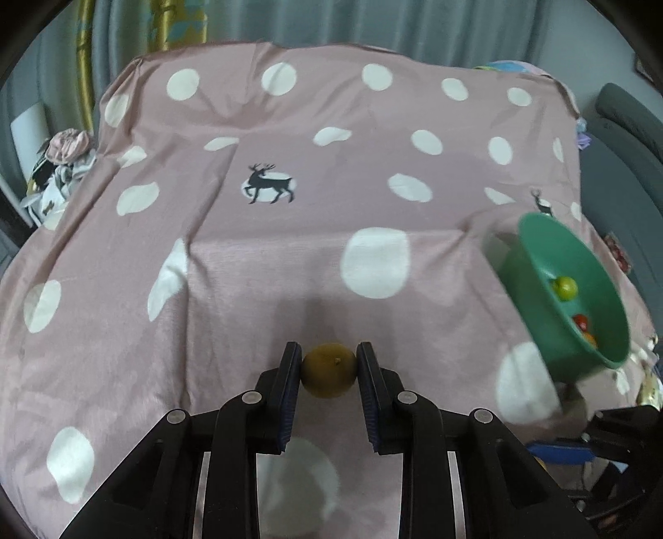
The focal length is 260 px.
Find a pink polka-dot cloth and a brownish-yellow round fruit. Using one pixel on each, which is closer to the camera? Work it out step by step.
Pink polka-dot cloth: at (289, 137), depth ≈ 40.5 cm
Brownish-yellow round fruit: at (329, 370), depth ≈ 10.4 cm
Compare the depths: 10.4 < 40.5
Answer: brownish-yellow round fruit
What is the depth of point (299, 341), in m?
0.185
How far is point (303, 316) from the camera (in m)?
0.198
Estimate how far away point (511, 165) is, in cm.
44.1
